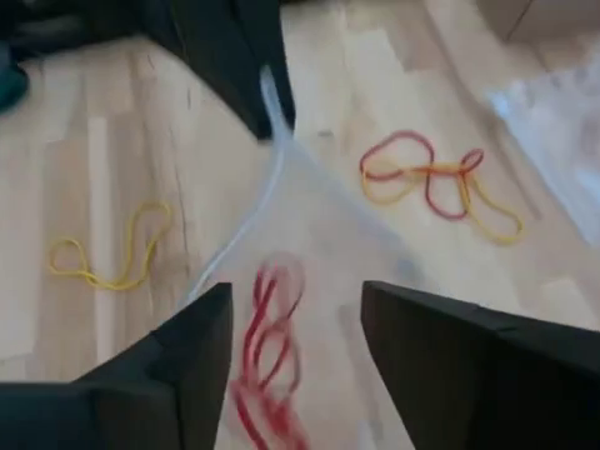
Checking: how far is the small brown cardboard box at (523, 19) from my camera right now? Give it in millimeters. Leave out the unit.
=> 372
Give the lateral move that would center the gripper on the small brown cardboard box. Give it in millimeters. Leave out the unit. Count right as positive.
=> 234
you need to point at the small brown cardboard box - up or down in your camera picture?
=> up
